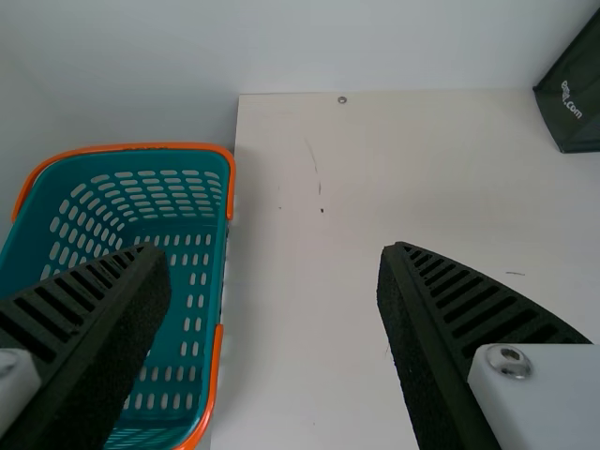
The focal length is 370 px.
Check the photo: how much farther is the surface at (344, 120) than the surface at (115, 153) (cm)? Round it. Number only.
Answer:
9
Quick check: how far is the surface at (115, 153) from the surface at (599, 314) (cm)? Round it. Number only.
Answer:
62
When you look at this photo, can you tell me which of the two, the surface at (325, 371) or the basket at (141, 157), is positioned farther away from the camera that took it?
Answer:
basket at (141, 157)
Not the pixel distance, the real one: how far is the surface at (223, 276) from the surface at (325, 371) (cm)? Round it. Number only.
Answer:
16
